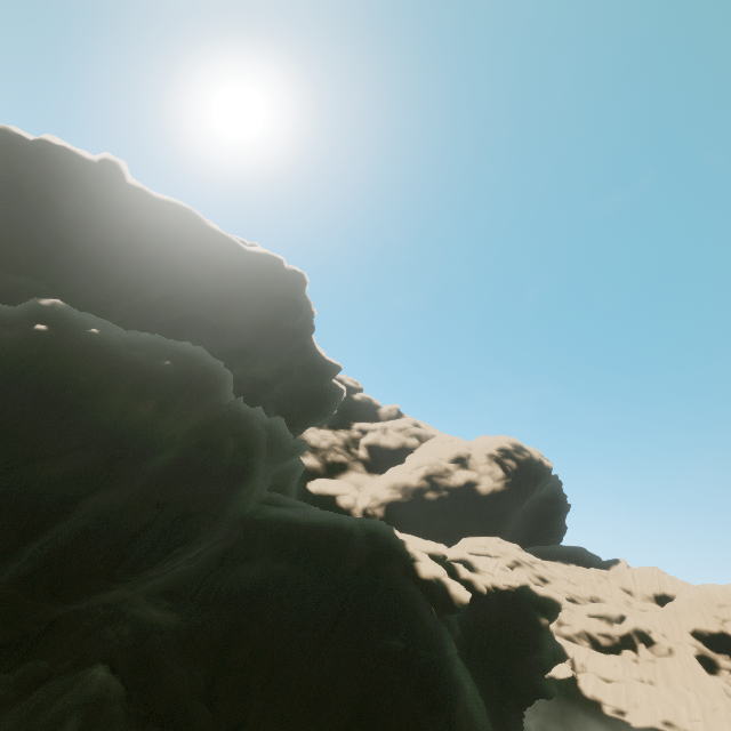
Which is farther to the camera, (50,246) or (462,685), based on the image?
(50,246)

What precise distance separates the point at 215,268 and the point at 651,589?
70.2m

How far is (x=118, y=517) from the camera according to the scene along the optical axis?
44.9ft

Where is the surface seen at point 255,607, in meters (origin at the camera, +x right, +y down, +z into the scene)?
(-4.81, 10.54, 15.95)

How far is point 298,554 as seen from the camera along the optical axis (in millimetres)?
18891

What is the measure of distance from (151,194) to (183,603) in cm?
3411

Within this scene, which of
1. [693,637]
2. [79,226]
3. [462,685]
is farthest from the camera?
[693,637]

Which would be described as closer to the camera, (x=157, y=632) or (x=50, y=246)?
(x=157, y=632)

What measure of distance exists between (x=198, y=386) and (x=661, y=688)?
5153 centimetres

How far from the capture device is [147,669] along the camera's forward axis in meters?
13.4

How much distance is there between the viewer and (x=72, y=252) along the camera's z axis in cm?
3092

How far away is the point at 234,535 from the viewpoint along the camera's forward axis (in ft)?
63.5

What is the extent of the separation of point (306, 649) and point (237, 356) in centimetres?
2703

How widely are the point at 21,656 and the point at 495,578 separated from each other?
87.5ft

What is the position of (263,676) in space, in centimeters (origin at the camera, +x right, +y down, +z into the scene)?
(-418, 1272, 1494)

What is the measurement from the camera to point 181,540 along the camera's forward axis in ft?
48.3

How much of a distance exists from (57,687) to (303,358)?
3856cm

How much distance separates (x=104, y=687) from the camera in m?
11.2

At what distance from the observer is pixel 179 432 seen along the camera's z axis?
17.2 m

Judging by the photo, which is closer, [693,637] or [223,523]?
[223,523]

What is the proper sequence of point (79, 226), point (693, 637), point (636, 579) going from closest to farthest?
point (79, 226) < point (693, 637) < point (636, 579)

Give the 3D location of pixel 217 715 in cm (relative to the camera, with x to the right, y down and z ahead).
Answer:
(-553, 1309, 1366)

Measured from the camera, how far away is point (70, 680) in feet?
37.8
